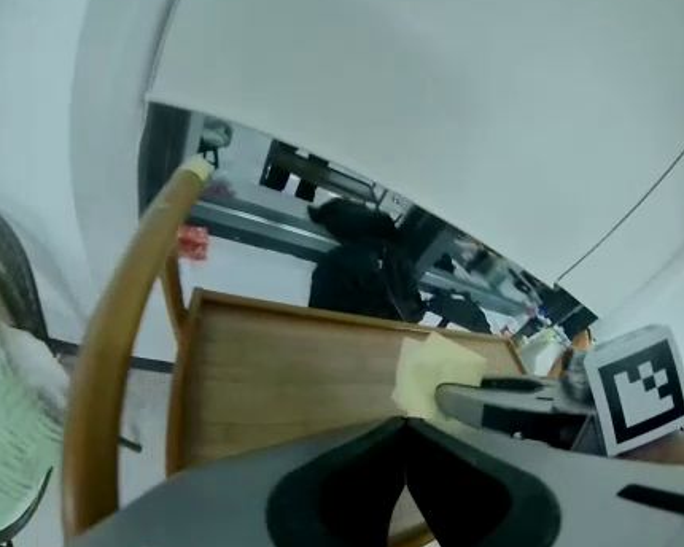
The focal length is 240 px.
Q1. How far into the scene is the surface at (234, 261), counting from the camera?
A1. Approx. 71.6 cm

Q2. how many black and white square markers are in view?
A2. Just one.

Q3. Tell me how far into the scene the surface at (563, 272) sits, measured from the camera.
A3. Approx. 92.0 cm

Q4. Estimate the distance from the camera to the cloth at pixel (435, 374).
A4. Approx. 19.5 cm

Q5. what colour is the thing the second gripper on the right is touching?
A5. It's pale yellow.

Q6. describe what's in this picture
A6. A tilted wide-angle view past dark gripper fingers shows a wooden tray-like surface with a curved wooden rail, a pale yellow cloth or paper touched by another gripper with a square marker, and a cluttered room with dark items behind.

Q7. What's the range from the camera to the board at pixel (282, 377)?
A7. Approx. 25.5 cm

